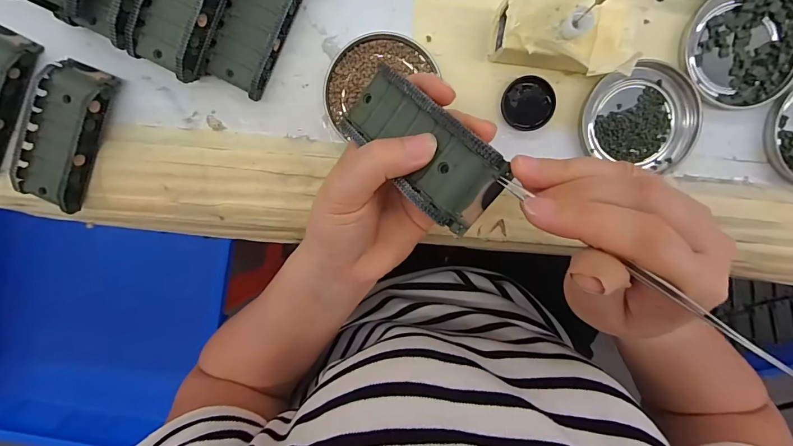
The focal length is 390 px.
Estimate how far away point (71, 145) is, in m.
0.258
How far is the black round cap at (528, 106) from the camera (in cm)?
27.2
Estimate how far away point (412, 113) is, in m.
0.190
